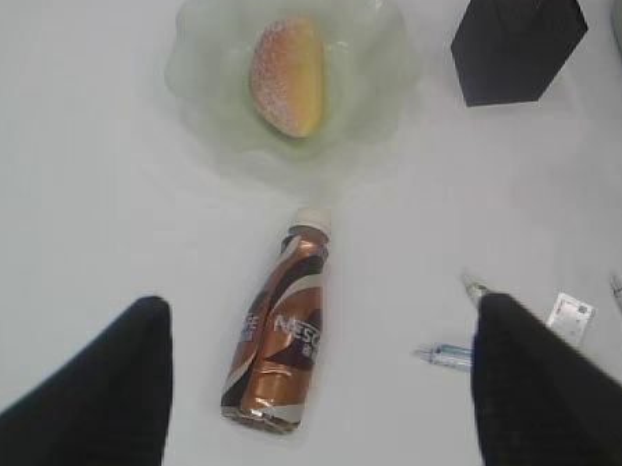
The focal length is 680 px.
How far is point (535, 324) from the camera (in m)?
0.104
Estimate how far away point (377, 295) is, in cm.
55.3
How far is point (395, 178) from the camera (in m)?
0.604
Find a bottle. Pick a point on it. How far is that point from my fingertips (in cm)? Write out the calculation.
Where the fingertips would meet: at (322, 343), depth ≈ 12.0 cm
Bottle: at (281, 333), depth ≈ 47.7 cm
Ahead = object depth - fingertip depth = 47.7 - 12.0 = 35.7 cm
Right of the fingertips ≈ -2.2 cm
Down from the fingertips ≈ 8.7 cm
Distance = √(ahead² + right² + down²) = √(35.7² + (-2.2)² + 8.7²) = 36.8 cm
